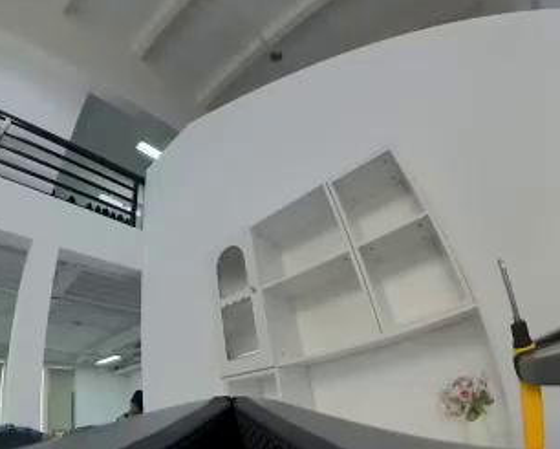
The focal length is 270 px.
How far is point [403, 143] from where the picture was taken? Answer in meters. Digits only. 1.241
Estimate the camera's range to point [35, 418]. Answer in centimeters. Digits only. 94.7
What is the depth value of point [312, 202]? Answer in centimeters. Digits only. 120.4
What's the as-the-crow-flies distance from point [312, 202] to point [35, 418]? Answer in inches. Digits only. 76.2
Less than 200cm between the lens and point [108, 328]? No
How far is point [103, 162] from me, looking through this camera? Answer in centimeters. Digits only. 254.6
